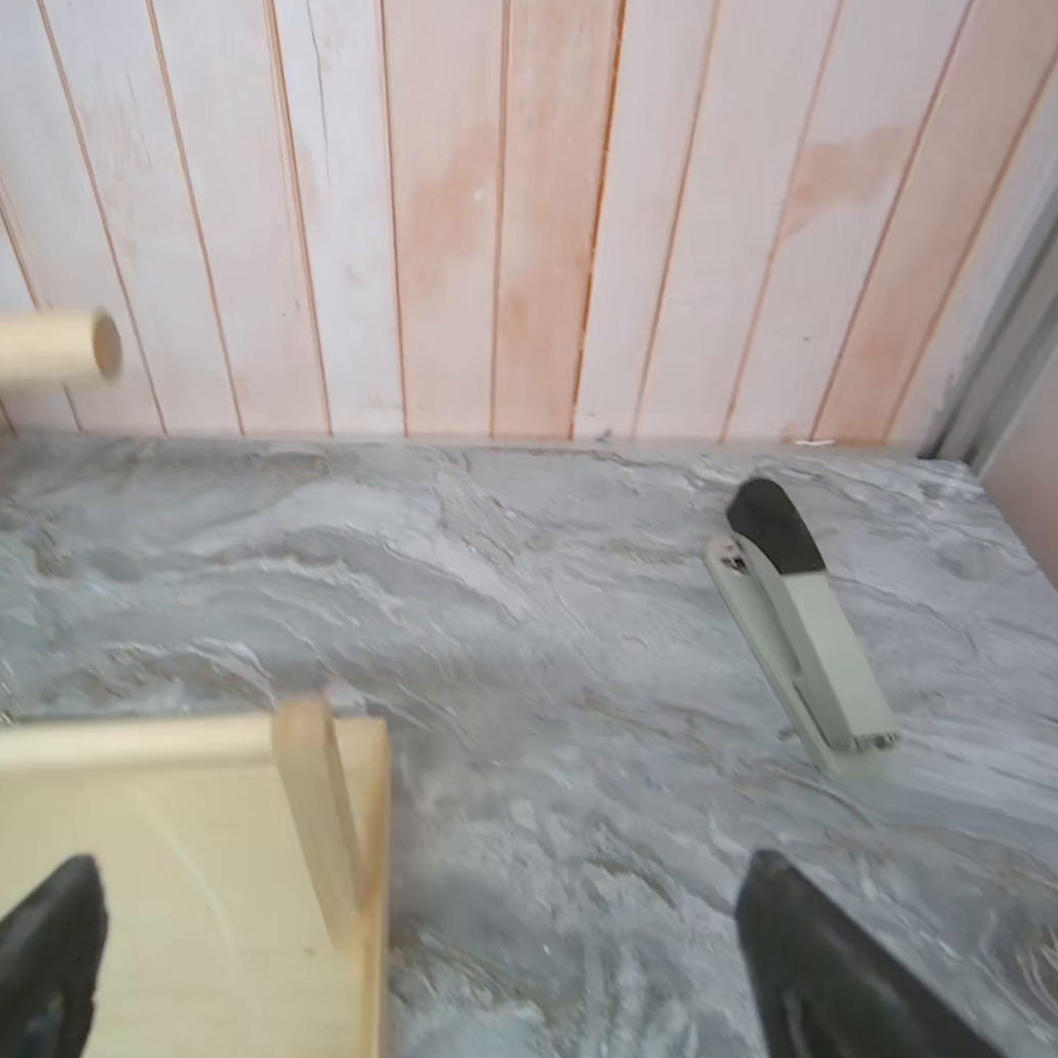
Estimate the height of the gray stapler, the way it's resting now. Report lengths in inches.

Its top is 2.2 inches up.

